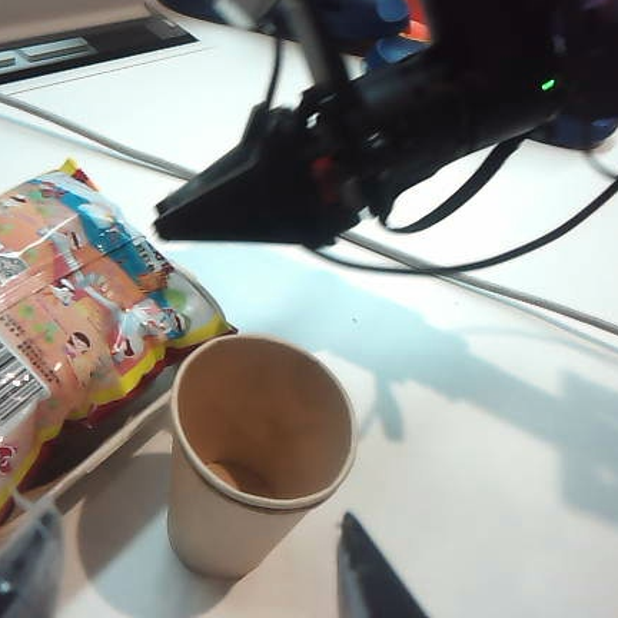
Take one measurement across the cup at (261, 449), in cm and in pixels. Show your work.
Actual size: about 9.8 cm
Edges: (260, 561), (263, 337)
Size in pixels = sqrt((263 - 260)^2 + (561 - 337)^2) = 224 px
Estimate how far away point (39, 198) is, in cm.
31.6
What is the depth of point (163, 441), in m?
0.346
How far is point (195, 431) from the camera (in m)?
0.296
